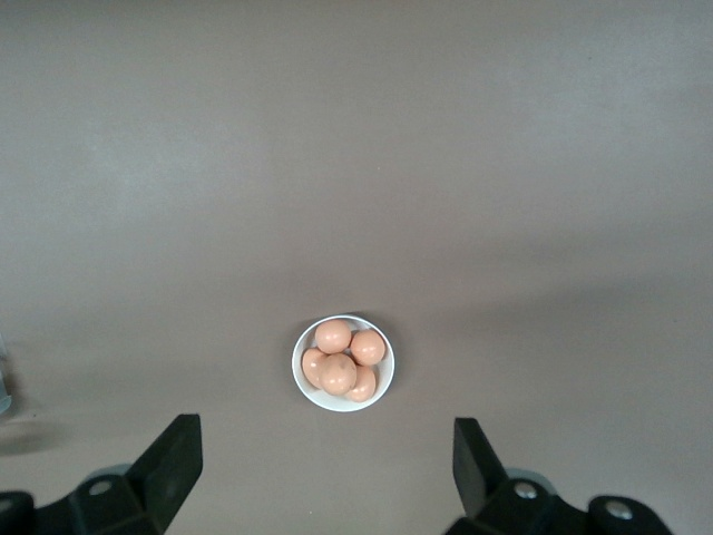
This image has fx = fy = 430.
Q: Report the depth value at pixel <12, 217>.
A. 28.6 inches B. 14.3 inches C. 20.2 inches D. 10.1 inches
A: C
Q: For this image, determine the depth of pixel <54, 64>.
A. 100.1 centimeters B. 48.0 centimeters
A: B
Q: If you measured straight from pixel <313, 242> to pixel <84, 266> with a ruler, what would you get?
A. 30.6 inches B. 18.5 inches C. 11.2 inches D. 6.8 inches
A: C
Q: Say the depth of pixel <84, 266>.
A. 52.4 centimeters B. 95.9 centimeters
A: A
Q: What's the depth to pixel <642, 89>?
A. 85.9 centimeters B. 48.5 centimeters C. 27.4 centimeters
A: B
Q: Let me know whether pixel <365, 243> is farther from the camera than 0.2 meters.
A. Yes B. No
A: A
